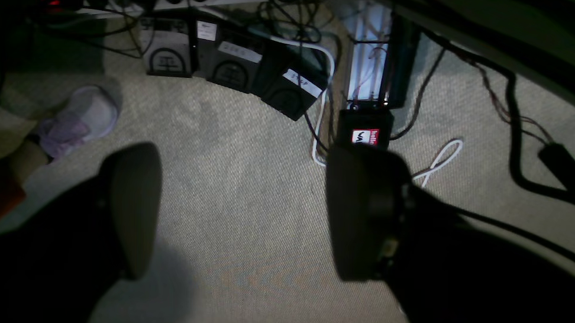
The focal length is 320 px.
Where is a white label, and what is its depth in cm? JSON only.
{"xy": [289, 75], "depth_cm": 63.7}
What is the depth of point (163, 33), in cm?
60.1
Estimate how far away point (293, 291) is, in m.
1.049
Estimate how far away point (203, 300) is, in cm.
111.5
